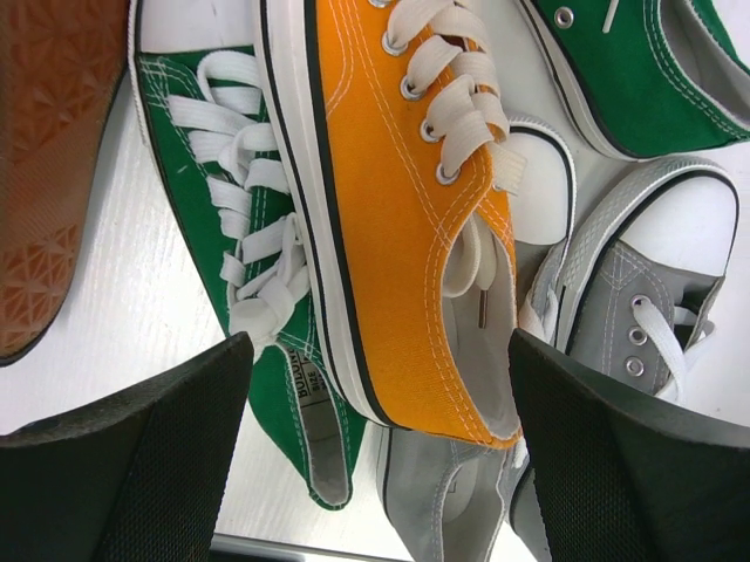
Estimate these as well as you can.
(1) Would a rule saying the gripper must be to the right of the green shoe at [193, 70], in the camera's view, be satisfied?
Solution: yes
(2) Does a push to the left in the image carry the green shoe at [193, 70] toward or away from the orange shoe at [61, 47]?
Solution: toward
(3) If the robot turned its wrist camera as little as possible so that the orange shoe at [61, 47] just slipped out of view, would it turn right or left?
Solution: right
